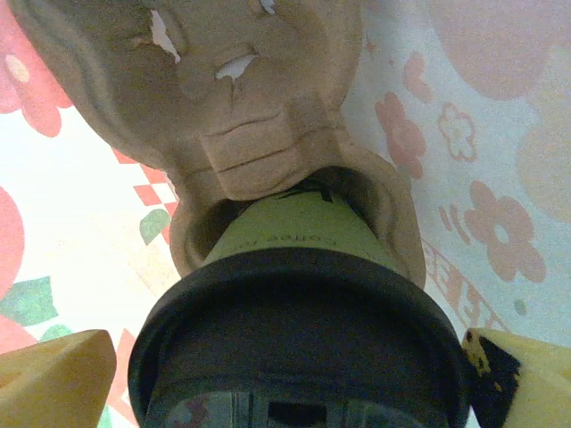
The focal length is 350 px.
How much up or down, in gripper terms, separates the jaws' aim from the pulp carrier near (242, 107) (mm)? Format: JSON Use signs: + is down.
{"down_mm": -50}

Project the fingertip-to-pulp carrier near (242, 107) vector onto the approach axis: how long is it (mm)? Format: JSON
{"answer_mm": 75}

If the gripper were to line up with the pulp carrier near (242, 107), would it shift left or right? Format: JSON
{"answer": "left"}

